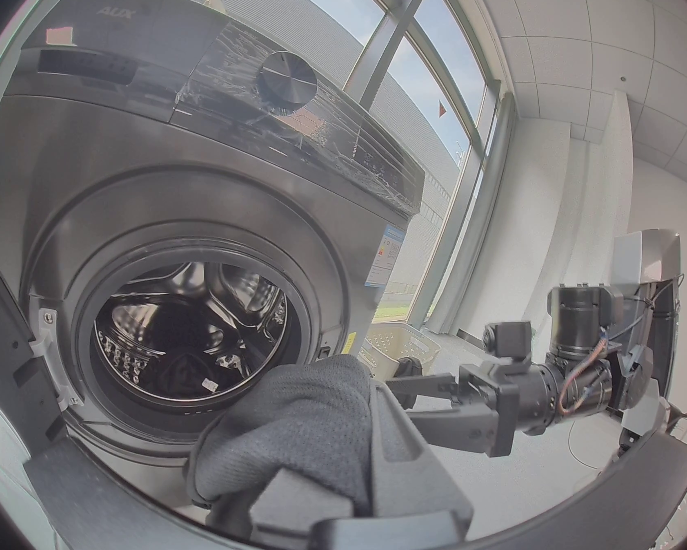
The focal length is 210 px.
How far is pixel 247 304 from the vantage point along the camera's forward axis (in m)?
0.56

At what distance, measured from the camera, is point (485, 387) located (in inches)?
4.51

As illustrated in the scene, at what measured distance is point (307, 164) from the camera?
209mm

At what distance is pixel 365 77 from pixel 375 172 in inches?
34.49

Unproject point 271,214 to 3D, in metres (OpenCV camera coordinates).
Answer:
(-0.078, -0.065, 0.219)

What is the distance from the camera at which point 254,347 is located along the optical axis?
0.51m

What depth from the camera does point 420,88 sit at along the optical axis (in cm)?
105.5

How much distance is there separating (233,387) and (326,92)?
19.22 inches

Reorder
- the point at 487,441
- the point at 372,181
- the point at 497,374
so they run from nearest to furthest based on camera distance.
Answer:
1. the point at 487,441
2. the point at 497,374
3. the point at 372,181

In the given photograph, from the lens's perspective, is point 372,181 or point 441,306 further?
point 441,306

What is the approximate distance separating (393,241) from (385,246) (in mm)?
21

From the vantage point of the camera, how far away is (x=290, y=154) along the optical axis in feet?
0.63

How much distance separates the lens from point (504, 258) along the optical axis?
1856 millimetres

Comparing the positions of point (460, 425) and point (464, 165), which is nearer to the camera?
point (460, 425)

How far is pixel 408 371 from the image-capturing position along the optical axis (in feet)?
2.06

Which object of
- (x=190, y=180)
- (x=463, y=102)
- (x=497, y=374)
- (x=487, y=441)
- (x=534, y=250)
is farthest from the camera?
(x=534, y=250)

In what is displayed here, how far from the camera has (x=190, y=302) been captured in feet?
1.48

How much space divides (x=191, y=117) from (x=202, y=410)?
1.408 ft

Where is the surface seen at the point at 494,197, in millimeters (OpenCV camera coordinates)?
(1576, -810, 1829)

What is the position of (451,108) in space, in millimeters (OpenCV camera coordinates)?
(872, -1378, 1327)

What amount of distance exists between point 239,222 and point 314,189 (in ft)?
0.29

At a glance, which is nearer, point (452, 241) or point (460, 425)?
point (460, 425)

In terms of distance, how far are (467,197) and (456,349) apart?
4.956ft
